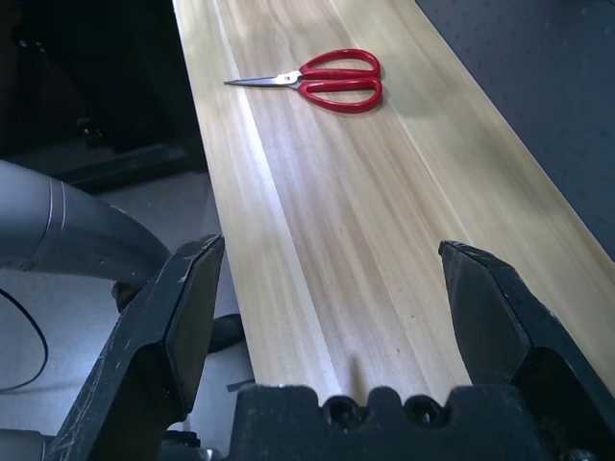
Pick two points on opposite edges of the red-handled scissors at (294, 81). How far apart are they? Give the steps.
True size ≈ 15.8 cm
Edge pixels: (231, 81), (380, 81)
Apparent size = 380 - 231 = 149 px
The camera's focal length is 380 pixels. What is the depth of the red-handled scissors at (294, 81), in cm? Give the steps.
Distance = focal length * true size / apparent size = 380 * 15.8 / 149 = 40.3 cm
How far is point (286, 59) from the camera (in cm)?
43.2
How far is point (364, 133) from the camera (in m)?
0.377
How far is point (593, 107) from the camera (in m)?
0.287
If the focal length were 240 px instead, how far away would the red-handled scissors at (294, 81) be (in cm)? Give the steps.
Distance = focal length * true size / apparent size = 240 * 15.8 / 149 = 25.4 cm
